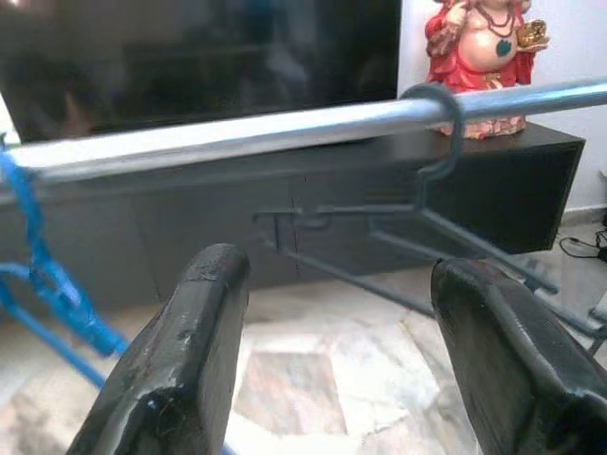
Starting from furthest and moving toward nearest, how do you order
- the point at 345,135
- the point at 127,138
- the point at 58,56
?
1. the point at 58,56
2. the point at 345,135
3. the point at 127,138

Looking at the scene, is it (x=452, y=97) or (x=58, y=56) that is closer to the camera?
(x=452, y=97)

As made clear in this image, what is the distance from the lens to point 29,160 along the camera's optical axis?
203mm

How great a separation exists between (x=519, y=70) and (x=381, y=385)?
37.23 inches

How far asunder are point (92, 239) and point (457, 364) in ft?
3.162

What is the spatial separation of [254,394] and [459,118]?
0.950 meters

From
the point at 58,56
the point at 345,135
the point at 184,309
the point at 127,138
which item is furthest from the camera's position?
the point at 58,56

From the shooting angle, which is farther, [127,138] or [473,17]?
[473,17]

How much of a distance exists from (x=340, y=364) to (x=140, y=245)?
0.617 m

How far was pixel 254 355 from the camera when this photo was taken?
1118mm

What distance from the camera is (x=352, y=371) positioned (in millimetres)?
1056

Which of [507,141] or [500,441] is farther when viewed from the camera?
[507,141]

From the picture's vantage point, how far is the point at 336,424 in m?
0.930

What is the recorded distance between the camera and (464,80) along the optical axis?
1.047 meters

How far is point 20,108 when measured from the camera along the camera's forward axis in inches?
38.47

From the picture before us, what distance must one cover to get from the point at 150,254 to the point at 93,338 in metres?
0.759

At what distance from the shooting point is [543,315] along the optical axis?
69 millimetres

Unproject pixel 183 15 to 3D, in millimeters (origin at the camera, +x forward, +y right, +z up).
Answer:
(926, -304, 509)

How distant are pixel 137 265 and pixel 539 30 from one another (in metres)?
1.186

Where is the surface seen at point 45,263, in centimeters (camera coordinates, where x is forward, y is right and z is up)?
(23.4, -16.1, -2.4)

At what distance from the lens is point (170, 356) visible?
59mm

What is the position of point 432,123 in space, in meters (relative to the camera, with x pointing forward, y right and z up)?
(0.247, 0.079, 0.066)

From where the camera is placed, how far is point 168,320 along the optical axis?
2.62 inches
